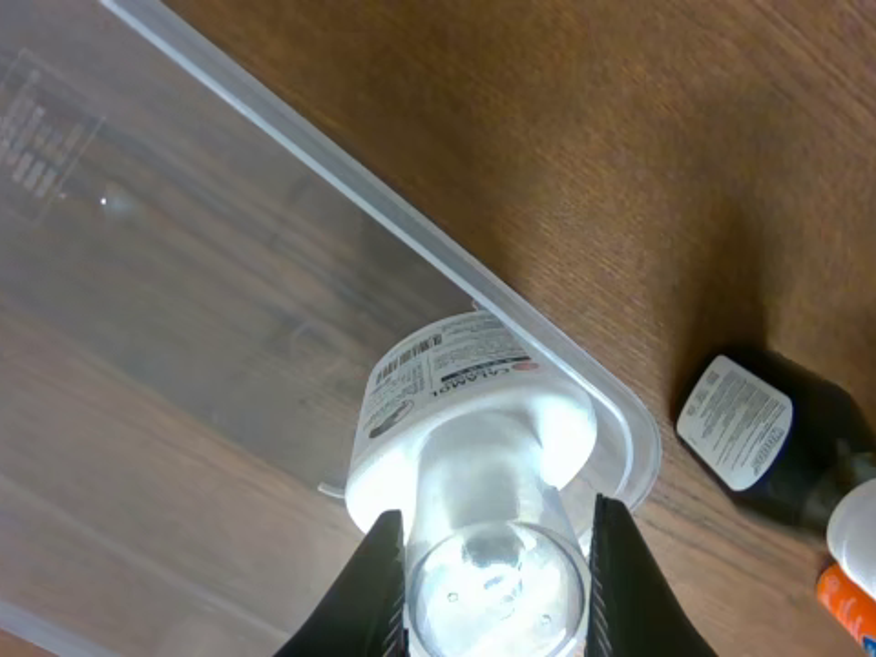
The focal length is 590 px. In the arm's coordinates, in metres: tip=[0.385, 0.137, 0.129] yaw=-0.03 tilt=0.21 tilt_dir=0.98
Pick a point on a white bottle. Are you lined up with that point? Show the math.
White bottle: at (477, 426)
Going straight down, the gripper lands at: (464, 544)
Offset right in the picture ≈ 0.004 m
Offset up in the picture ≈ 0.012 m
Picture right, in the arm's axes = (cos(yaw), sin(yaw)) = (cos(-0.03), sin(-0.03)) = (1.000, -0.030)
Picture up, in the arm's axes = (-sin(yaw), cos(yaw)) = (0.030, 1.000)
Move = offset right · picture right + offset up · picture up = 0.004 · (1.000, -0.030) + 0.012 · (0.030, 1.000) = (0.004, 0.012) m
Goal = tip + move = (0.385, 0.137) + (0.004, 0.012) = (0.389, 0.149) m
Distance to move = √(0.004² + 0.012²) = 0.013 m
Lined up (within 0.02 m)? 0.013 < 0.02, so yes
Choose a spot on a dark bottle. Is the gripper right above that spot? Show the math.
Dark bottle: at (772, 427)
Going straight down, the gripper lands at: (464, 544)
Offset right in the picture ≈ 0.106 m
Offset up in the picture ≈ -0.020 m, after correcting for the viewing angle (in raw pixels, the point is above the landing spot)
Picture right, in the arm's axes = (cos(yaw), sin(yaw)) = (cos(-0.03), sin(-0.03)) = (1.000, -0.030)
Picture up, in the arm's axes = (-sin(yaw), cos(yaw)) = (0.030, 1.000)
Move = offset right · picture right + offset up · picture up = 0.106 · (1.000, -0.030) + (-0.020) · (0.030, 1.000) = (0.105, -0.023) m
Goal = tip + move = (0.385, 0.137) + (0.105, -0.023) = (0.490, 0.114) m
Distance to move = √(0.105² + (-0.023)²) = 0.107 m
Lined up (within 0.02 m)? 0.107 ≥ 0.02, so no
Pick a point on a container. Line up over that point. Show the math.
Container: at (165, 274)
Going straight down, the gripper lands at: (464, 544)
Offset right in the picture ≈ -0.095 m
Offset up in the picture ≈ 0.021 m
Picture right, in the arm's axes = (cos(yaw), sin(yaw)) = (cos(-0.03), sin(-0.03)) = (1.000, -0.030)
Picture up, in the arm's axes = (-sin(yaw), cos(yaw)) = (0.030, 1.000)
Move = offset right · picture right + offset up · picture up = -0.095 · (1.000, -0.030) + 0.021 · (0.030, 1.000) = (-0.094, 0.024) m
Goal = tip + move = (0.385, 0.137) + (-0.094, 0.024) = (0.291, 0.161) m
Distance to move = √((-0.094)² + 0.024²) = 0.097 m
Lined up to begin with (within 0.02 m)? 0.097 ≥ 0.02, so no
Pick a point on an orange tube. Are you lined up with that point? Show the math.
Orange tube: at (842, 599)
Going straight down, the gripper lands at: (464, 544)
Offset right in the picture ≈ 0.184 m
Offset up in the picture ≈ -0.128 m
Picture right, in the arm's axes = (cos(yaw), sin(yaw)) = (cos(-0.03), sin(-0.03)) = (1.000, -0.030)
Picture up, in the arm's axes = (-sin(yaw), cos(yaw)) = (0.030, 1.000)
Move = offset right · picture right + offset up · picture up = 0.184 · (1.000, -0.030) + (-0.128) · (0.030, 1.000) = (0.180, -0.134) m
Goal = tip + move = (0.385, 0.137) + (0.180, -0.134) = (0.565, 0.003) m
Distance to move = √(0.180² + (-0.134)²) = 0.224 m
Lined up (within 0.02 m)? 0.224 ≥ 0.02, so no
